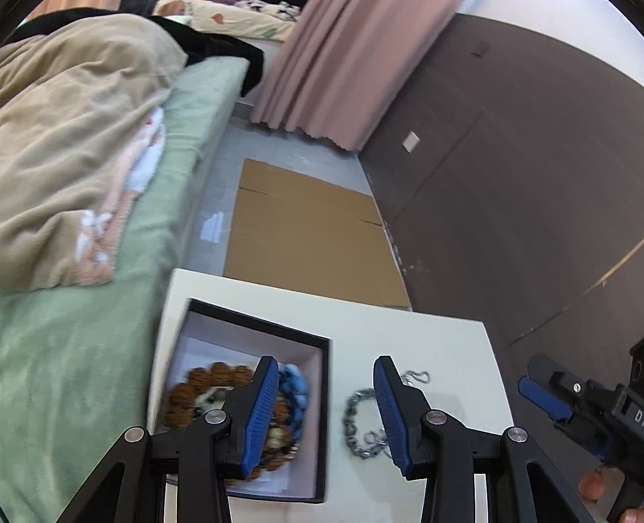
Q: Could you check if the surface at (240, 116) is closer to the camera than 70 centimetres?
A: no
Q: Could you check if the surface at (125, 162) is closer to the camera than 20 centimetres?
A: no
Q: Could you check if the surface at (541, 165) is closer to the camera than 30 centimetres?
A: no
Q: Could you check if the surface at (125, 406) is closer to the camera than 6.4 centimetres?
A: no
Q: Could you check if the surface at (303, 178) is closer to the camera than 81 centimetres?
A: no
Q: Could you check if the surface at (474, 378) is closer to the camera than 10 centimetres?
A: no
